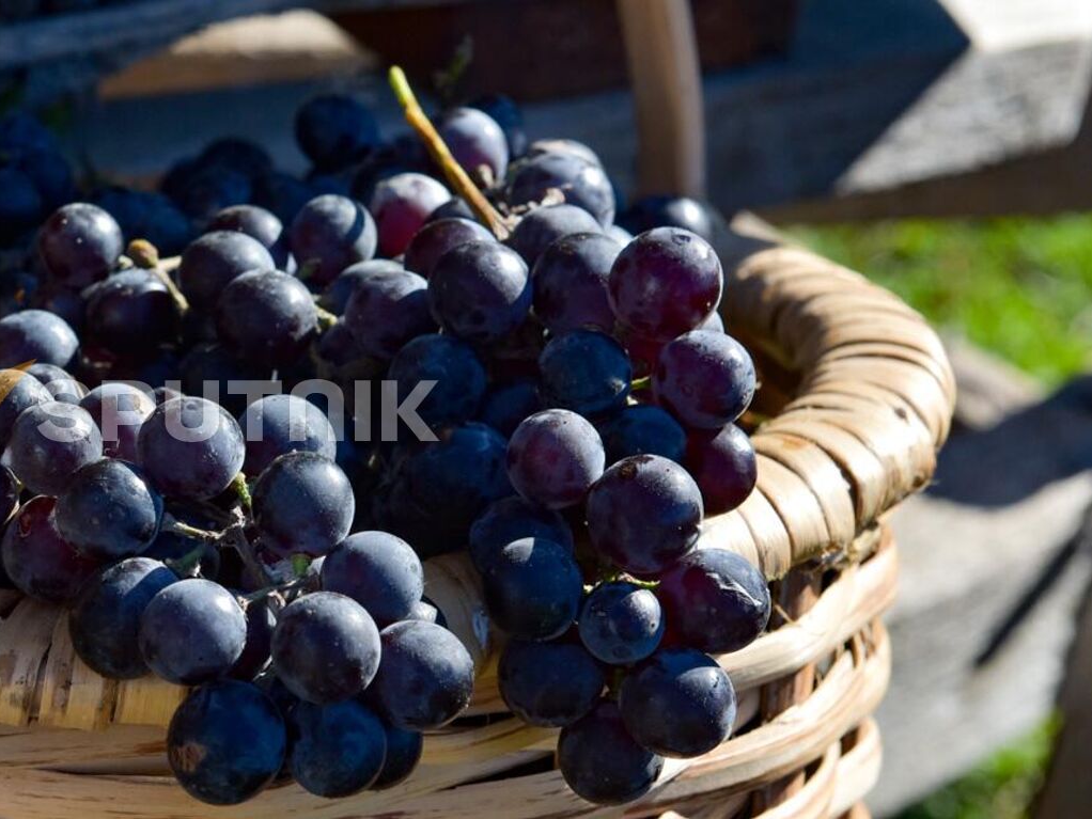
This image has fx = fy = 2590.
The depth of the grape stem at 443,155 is 49 centimeters.
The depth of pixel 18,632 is 42 centimeters.
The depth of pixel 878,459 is 46 centimeters.
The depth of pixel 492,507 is 44 centimeters.
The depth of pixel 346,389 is 48 centimeters.
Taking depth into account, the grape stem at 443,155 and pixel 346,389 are 5 centimeters apart.
